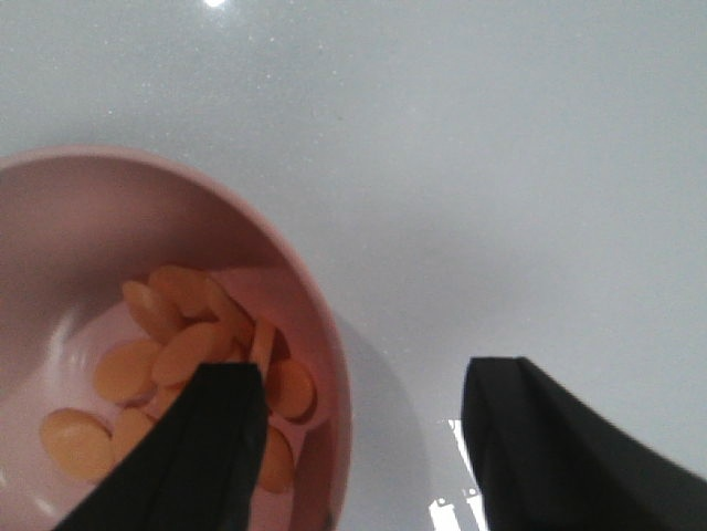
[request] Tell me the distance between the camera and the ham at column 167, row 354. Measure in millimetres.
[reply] 176 millimeters
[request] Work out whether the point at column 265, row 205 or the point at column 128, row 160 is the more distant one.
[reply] The point at column 265, row 205
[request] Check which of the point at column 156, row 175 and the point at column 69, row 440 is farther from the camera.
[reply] The point at column 69, row 440
